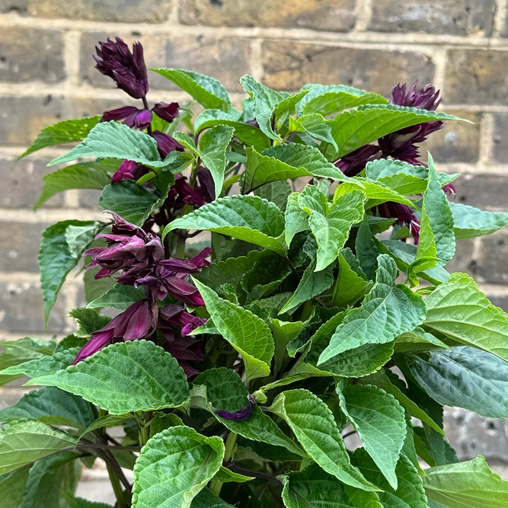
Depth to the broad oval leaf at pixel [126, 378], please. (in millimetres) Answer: 440 mm
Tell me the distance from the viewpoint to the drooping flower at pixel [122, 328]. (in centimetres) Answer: 46.3 cm
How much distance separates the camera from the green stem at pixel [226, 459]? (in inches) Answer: 18.9 in
